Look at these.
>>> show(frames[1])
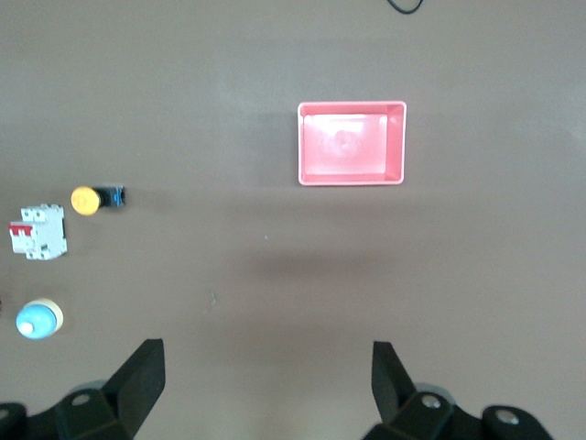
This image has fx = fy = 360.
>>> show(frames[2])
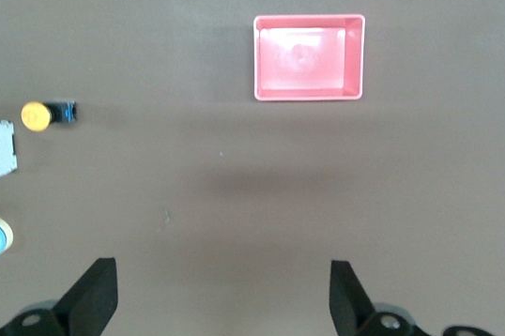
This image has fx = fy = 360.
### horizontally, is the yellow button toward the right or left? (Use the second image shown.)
left

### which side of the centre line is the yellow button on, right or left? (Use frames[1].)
left

